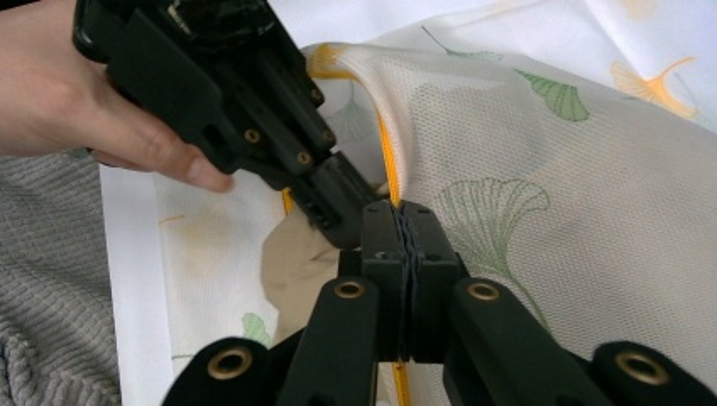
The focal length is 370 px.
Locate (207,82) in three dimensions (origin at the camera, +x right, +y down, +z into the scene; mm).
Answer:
(-48, -39, 117)

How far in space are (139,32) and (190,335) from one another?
0.157 meters

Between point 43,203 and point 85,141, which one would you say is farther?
point 43,203

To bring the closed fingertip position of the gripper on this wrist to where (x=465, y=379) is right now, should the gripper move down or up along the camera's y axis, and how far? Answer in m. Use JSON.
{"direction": "down", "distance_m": 0.026}

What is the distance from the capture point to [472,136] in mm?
170

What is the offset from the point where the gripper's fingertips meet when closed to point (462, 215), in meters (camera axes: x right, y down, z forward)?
(0.039, -0.001, 0.058)

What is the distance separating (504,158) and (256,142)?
11.4cm

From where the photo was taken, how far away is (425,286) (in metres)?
0.077

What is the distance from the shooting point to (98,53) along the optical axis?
123 mm

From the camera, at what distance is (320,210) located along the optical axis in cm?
15.4

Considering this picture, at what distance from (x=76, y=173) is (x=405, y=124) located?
11.23 inches

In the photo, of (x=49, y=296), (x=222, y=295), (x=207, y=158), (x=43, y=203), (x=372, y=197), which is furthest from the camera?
(x=43, y=203)

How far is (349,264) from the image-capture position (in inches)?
3.34

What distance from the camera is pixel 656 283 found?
0.566 feet

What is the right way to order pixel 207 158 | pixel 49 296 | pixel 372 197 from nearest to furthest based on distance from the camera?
pixel 207 158, pixel 372 197, pixel 49 296

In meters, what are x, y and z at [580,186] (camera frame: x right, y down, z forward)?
(0.109, -0.008, 0.179)

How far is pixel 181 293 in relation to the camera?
0.212 metres

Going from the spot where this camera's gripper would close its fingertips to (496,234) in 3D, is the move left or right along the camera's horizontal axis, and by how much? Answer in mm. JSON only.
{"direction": "right", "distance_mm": 56}

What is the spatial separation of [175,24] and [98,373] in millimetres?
236

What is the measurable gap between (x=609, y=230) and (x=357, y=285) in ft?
0.531

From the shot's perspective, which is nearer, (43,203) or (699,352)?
(699,352)

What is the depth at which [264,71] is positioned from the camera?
0.151 meters

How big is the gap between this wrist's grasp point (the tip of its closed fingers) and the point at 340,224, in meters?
0.045

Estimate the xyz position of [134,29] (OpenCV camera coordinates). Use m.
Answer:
(-0.069, -0.053, 0.112)

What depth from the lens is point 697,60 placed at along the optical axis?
23.7 cm

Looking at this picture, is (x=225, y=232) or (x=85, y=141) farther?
(x=225, y=232)

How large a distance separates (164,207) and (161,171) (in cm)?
10.1
